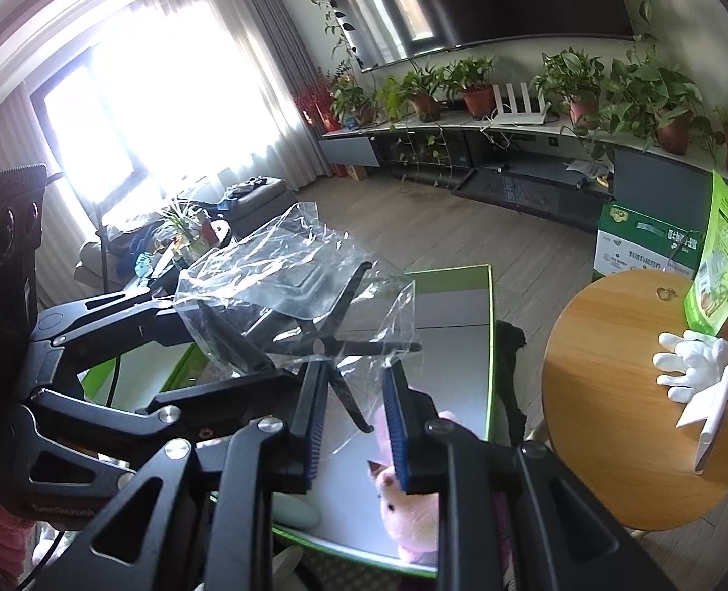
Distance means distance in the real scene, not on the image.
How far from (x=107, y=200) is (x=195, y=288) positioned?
8.899 feet

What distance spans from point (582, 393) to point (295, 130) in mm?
2628

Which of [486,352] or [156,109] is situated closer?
[486,352]

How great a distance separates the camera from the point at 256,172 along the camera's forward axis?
7.716ft

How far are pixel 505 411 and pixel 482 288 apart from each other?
0.322 feet

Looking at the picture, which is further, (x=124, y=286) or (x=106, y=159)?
(x=106, y=159)

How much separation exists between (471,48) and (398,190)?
992mm

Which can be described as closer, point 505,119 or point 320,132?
point 505,119

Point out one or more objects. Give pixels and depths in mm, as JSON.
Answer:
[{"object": "pink plush toy", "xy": [408, 504], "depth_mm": 138}, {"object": "black folding stand", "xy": [322, 348], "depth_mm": 117}, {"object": "open green-rimmed box", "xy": [453, 307], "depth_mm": 255}, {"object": "round wooden table", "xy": [605, 413], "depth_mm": 246}]

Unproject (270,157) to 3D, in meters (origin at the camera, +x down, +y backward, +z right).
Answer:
(-1.156, -2.334, -0.782)

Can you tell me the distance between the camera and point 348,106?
169.8 centimetres

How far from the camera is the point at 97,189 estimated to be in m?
1.697

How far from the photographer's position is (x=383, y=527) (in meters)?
0.165

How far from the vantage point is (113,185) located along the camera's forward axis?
1777 millimetres

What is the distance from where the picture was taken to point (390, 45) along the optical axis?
52.73 inches

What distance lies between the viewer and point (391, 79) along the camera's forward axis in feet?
4.019

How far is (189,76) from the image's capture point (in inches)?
67.65

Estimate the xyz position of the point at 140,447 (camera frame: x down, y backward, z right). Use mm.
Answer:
(46, -66, -66)
